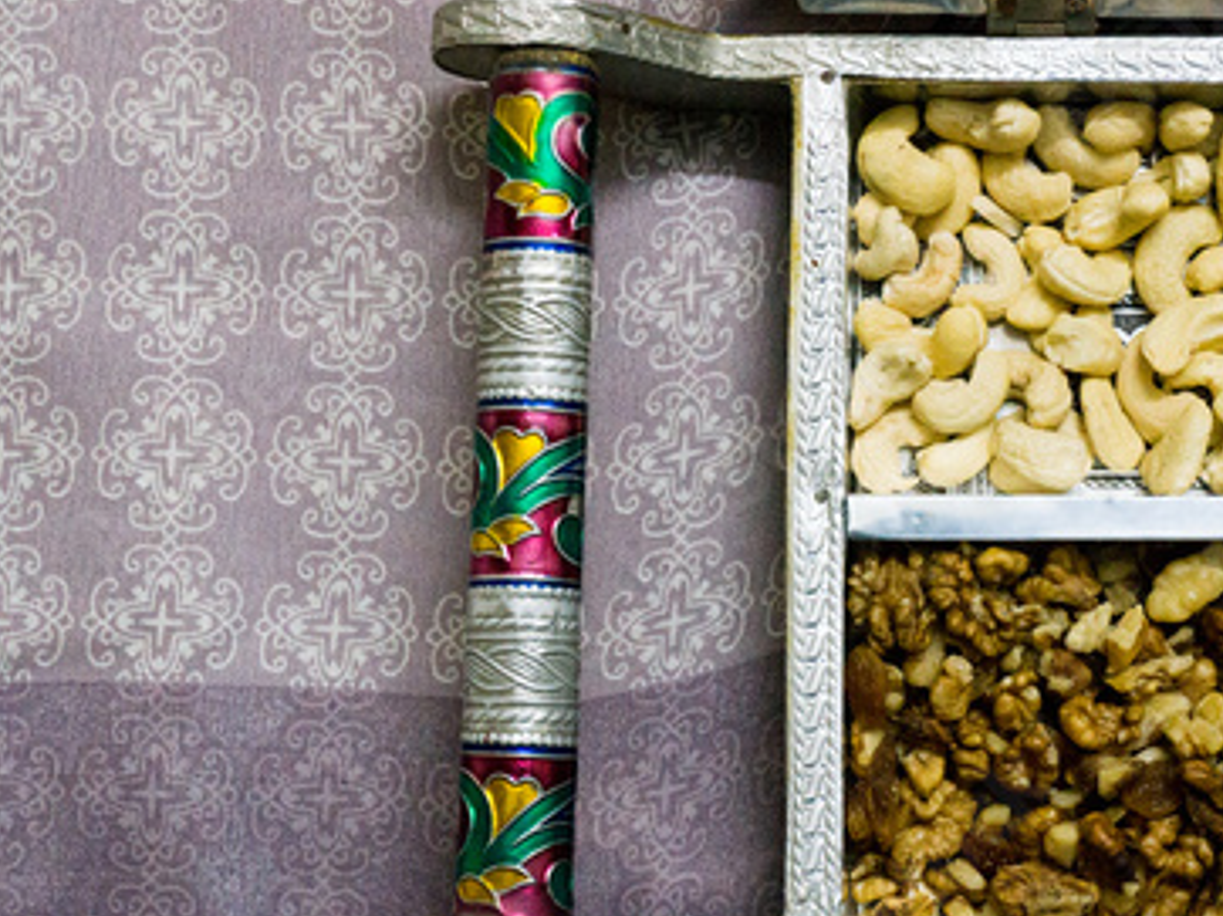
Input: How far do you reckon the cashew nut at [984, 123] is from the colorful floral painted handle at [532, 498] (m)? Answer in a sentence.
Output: The segment joining the cashew nut at [984, 123] and the colorful floral painted handle at [532, 498] has a length of 0.12 m.
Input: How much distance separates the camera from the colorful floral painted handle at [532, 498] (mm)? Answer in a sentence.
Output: The distance from the camera to the colorful floral painted handle at [532, 498] is 491 mm.
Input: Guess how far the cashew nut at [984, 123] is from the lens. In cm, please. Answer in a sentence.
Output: Along the camera's viewing axis, the cashew nut at [984, 123] is 51 cm out.
